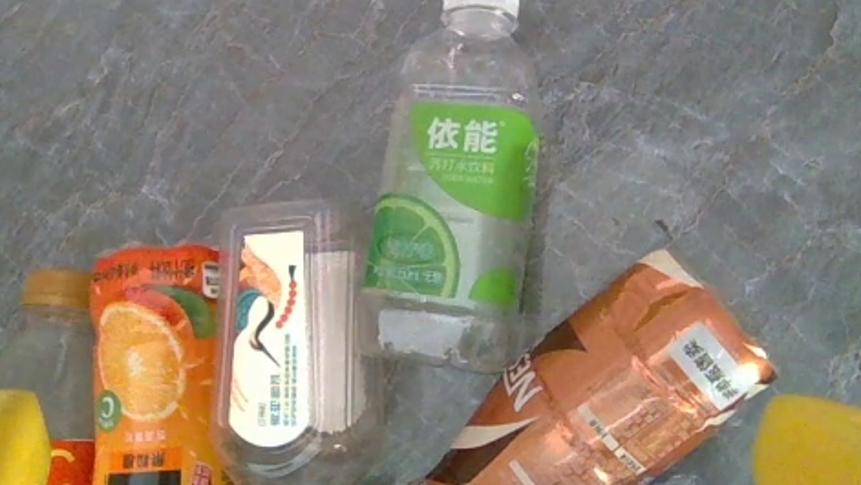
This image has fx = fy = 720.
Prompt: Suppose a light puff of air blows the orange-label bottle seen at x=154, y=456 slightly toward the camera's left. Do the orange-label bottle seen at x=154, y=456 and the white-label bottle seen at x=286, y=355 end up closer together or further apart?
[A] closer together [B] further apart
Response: [B]

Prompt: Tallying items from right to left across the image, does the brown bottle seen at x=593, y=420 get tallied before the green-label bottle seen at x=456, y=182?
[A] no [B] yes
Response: [B]

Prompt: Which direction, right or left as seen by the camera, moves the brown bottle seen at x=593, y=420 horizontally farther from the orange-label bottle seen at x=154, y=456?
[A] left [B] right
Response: [B]

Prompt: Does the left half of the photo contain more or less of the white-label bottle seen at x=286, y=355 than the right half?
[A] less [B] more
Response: [B]

